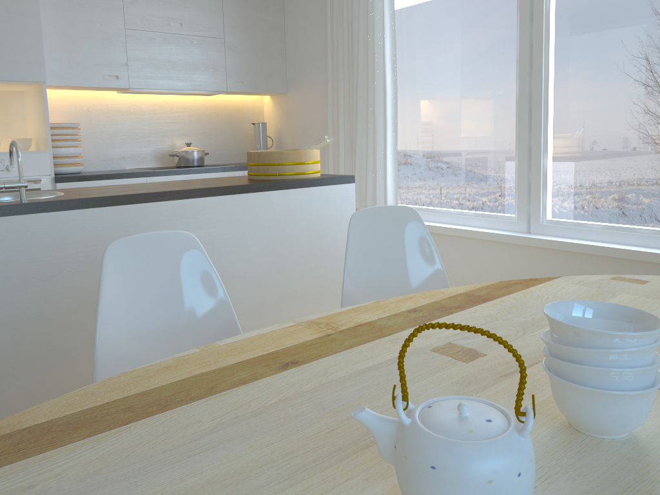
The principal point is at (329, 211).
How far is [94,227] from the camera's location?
2.11 metres

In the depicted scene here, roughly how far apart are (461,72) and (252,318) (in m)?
2.14

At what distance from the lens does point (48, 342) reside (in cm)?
203

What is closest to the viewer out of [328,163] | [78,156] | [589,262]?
[589,262]

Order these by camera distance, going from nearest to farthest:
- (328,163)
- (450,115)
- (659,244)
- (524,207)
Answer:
(659,244) → (524,207) → (450,115) → (328,163)

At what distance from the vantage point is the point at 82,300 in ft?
6.89

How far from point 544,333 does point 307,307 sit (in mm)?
2016

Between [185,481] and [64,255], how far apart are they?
61.9 inches

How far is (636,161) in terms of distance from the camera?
291 cm

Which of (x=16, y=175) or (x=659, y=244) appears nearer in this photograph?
(x=659, y=244)

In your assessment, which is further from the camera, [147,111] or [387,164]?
[147,111]

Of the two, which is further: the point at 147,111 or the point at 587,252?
the point at 147,111

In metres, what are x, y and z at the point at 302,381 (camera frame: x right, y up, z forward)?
(-0.05, -0.29, 0.97)

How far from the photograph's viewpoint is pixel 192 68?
174 inches

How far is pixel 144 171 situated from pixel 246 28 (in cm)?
153

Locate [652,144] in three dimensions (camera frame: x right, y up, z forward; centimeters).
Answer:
(161, 33, 285)

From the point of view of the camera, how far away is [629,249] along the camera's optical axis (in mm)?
2855

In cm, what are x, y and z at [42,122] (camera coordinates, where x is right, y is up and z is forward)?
(-187, 58, 371)

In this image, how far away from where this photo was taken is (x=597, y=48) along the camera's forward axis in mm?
3009

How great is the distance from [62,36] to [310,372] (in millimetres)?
3628

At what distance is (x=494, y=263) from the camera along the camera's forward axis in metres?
3.53

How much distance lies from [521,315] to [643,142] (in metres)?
2.05

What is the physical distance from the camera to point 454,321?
126 cm
